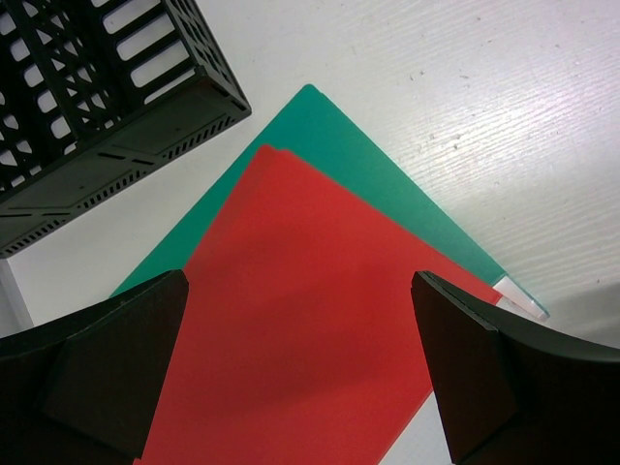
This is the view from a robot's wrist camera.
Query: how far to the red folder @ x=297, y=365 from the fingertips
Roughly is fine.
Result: 6 inches
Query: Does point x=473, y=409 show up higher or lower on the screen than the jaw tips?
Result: lower
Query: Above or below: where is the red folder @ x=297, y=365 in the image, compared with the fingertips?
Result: below
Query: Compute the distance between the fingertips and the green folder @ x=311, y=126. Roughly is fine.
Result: 7 inches
